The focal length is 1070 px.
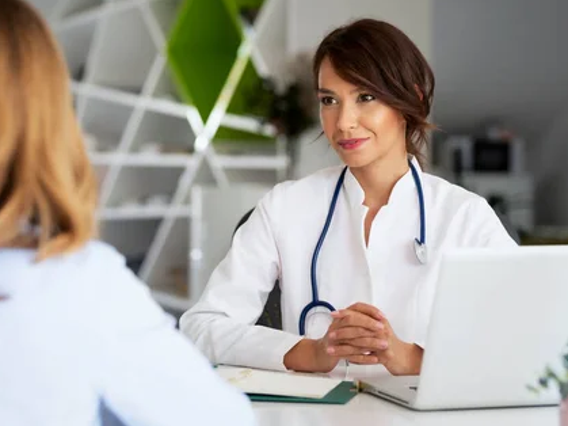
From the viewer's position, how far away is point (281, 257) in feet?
7.62

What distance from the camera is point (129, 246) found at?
6953 mm

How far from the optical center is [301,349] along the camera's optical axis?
78.7 inches

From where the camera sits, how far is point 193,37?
21.2 ft

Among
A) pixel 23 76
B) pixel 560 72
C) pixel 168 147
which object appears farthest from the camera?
pixel 560 72

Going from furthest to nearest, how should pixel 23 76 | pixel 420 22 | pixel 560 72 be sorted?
1. pixel 560 72
2. pixel 420 22
3. pixel 23 76

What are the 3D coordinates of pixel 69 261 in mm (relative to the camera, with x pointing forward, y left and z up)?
(1173, 235, -53)

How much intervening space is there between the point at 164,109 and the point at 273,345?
15.2 feet

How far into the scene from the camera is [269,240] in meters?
2.32

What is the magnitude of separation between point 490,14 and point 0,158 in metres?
7.38

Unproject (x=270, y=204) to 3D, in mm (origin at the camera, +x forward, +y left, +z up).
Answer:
(2344, 30, 19)

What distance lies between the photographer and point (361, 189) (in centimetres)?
233

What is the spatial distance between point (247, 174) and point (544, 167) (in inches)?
153

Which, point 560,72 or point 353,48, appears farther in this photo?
point 560,72

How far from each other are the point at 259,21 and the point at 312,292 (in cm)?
376

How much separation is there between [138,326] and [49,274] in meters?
0.12

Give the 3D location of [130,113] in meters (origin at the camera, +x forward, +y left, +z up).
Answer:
(6.91, 0.99, 0.65)

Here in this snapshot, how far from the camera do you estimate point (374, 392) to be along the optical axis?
69.1 inches

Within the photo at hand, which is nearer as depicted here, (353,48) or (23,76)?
(23,76)

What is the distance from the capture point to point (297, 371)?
2000mm

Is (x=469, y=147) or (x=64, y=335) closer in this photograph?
(x=64, y=335)

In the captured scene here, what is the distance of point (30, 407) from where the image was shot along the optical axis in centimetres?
115

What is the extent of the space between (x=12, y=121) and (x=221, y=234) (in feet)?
13.9
